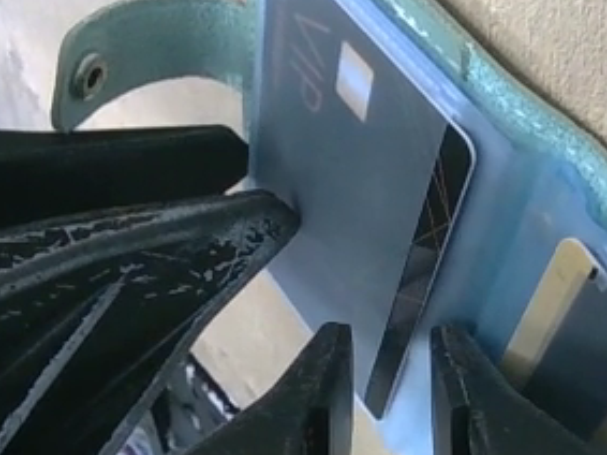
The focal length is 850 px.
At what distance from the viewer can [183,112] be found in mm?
234

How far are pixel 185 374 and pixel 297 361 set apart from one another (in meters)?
0.23

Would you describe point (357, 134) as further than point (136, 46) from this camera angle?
No

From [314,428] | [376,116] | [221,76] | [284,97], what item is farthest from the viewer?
[221,76]

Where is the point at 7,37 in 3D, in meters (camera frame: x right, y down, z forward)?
(-0.136, -0.088, 0.409)

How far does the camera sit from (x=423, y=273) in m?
0.14

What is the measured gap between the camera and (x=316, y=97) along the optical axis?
14.7 centimetres

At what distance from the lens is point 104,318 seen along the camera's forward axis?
0.521 ft

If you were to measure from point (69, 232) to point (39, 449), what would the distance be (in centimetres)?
4.4

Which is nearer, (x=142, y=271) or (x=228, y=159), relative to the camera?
(x=142, y=271)

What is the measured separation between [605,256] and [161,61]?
4.16 inches

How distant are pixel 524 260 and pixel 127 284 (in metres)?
0.08

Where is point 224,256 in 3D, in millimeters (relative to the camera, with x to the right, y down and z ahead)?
(-15, 6, 165)

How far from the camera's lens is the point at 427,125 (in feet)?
0.40

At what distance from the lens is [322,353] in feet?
0.41

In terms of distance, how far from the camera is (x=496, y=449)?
86 millimetres

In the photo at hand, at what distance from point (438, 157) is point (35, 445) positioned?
0.314 ft

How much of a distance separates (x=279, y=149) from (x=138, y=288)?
1.49 inches

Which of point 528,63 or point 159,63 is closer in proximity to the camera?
point 528,63

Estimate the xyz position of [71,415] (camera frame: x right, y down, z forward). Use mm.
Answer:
(-44, 36, 166)

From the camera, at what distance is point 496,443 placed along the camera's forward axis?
0.09 meters

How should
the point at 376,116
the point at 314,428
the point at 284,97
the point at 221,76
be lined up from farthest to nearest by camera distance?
1. the point at 221,76
2. the point at 284,97
3. the point at 376,116
4. the point at 314,428

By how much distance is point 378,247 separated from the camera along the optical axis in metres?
0.15
